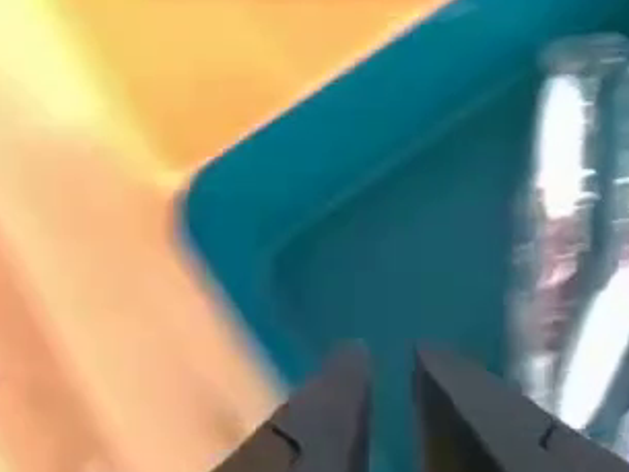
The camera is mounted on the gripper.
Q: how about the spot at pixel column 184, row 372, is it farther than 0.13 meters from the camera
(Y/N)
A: Y
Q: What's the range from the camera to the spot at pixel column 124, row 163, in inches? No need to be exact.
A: Somewhere near 11 inches.
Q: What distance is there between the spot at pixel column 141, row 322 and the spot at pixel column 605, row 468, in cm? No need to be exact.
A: About 22 centimeters, straight-line.
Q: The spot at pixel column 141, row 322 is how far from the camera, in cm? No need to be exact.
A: 26 centimeters, roughly.
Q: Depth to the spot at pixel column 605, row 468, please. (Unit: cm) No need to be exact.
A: I'd estimate 6 centimeters.
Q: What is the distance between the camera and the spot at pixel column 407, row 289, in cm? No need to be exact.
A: Its depth is about 25 centimeters.
